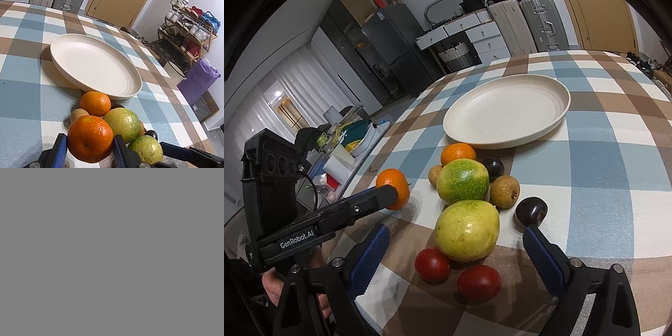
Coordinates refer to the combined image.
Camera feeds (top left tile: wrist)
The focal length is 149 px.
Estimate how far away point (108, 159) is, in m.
0.207
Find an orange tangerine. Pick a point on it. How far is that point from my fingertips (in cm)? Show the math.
Where the fingertips would meet: at (89, 138), depth ≈ 13.1 cm
Orange tangerine: at (89, 134), depth ≈ 11.3 cm
Forward = object depth − fingertip depth = 11.3 − 13.1 = -1.8 cm
Right of the fingertips ≈ 0.0 cm
Down from the fingertips ≈ -0.8 cm
Straight-line distance = √(forward² + right² + down²) = √((-1.8)² + 0.0² + (-0.8)²) = 2.0 cm
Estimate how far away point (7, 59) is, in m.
0.255
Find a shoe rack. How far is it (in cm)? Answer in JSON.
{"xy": [185, 33], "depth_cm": 152.2}
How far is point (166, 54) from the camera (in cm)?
180.3
